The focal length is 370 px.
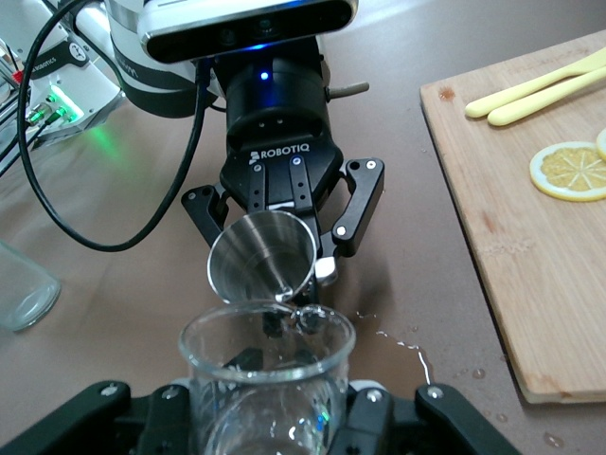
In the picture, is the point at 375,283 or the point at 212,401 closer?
the point at 212,401

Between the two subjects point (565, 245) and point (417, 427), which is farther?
point (565, 245)

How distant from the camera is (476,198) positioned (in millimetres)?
277

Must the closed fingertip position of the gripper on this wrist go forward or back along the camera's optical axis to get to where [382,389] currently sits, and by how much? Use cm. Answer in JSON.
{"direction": "back", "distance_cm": 5.2}

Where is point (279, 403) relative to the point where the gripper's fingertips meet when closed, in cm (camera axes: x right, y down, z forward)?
(0.4, -1.0, -6.0)

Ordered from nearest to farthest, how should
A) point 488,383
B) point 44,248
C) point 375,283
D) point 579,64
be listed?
point 488,383, point 375,283, point 579,64, point 44,248

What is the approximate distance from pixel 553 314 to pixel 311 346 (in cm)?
15.0

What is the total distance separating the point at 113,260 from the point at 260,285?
11.86 inches

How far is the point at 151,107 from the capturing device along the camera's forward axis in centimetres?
39.4

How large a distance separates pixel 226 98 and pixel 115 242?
27.9cm

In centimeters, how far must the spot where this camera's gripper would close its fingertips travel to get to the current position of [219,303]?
17.3

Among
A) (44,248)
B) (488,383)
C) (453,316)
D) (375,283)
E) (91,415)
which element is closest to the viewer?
(91,415)

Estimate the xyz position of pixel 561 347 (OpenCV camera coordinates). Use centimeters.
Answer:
(13.6, 6.3, 19.3)

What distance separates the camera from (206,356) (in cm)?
12.9

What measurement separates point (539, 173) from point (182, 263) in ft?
1.080

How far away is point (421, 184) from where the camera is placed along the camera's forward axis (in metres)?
0.332

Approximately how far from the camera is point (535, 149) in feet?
0.946

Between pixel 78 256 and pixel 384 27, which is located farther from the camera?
pixel 384 27

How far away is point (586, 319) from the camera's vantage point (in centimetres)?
19.7

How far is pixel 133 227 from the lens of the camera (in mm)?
463

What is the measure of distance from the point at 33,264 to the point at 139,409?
0.404 meters

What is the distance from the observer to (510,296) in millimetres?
219

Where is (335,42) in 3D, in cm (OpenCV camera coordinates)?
(5.2, -31.9, 62.1)

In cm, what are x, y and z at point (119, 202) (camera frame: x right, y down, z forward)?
(-26.4, -3.8, 51.9)

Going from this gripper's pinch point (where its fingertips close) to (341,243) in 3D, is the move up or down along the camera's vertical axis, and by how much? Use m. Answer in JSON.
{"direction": "up", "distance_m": 0.052}

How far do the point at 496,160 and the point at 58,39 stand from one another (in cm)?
87.5

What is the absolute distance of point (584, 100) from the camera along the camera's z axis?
30.4cm
